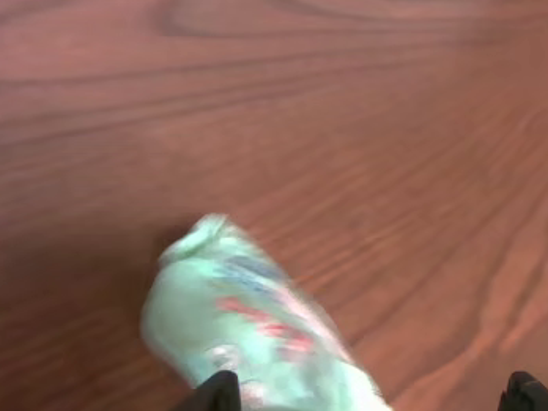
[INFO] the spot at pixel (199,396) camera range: 8.8cm
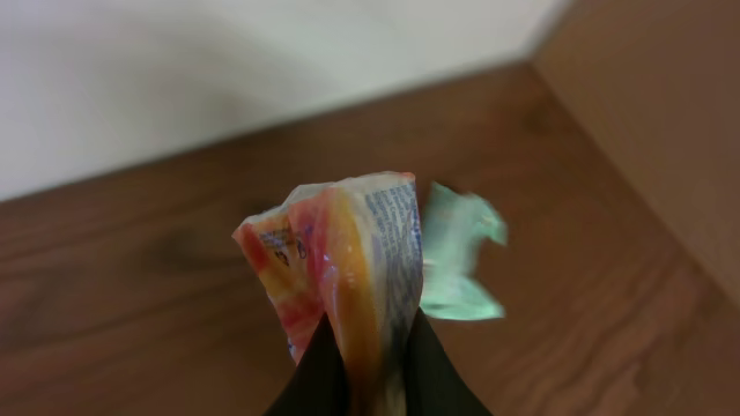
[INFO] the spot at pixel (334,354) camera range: 6.6cm
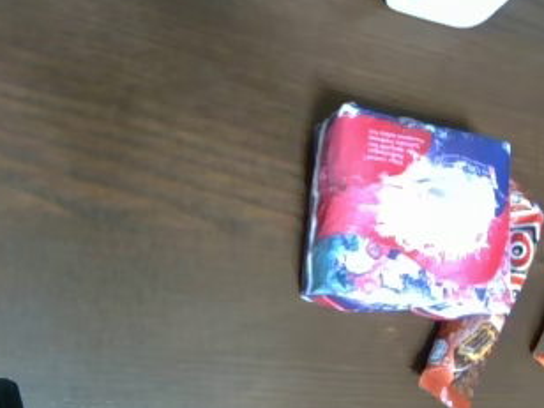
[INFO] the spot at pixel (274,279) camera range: 37.1cm
